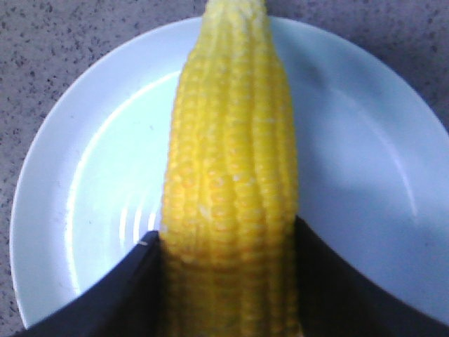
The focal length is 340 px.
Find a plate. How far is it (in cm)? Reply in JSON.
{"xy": [373, 145], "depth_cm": 13.8}
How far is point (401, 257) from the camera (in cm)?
13.6
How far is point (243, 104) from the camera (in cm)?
10.6
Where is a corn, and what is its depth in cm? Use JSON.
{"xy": [229, 199], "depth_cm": 9.9}
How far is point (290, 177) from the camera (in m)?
0.108
